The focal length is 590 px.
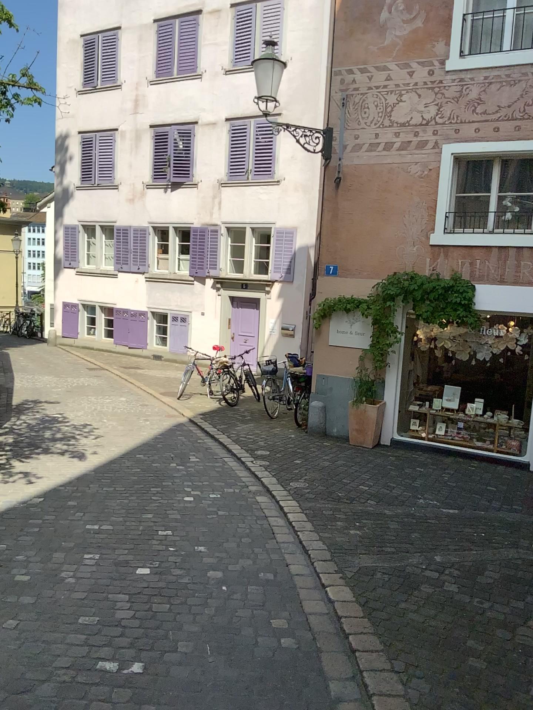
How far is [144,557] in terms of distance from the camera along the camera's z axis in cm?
386

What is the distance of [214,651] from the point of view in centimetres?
278

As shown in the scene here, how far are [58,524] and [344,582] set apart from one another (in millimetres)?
2142

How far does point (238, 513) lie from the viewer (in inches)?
196

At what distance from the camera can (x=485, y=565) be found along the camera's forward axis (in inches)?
157

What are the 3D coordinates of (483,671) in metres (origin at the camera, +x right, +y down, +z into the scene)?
(1.01, 1.49, 2.76)

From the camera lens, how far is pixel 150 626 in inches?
116

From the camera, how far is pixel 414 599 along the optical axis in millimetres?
3473

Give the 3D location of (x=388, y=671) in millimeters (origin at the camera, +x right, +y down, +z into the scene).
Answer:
(553, 1455, 2693)

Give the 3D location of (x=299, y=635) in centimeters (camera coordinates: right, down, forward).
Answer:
(16, 144, 301)

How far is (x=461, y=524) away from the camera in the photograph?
4.84m

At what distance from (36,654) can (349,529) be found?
265cm

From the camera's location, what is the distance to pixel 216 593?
342 centimetres

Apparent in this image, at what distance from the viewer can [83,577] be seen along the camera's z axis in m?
3.48
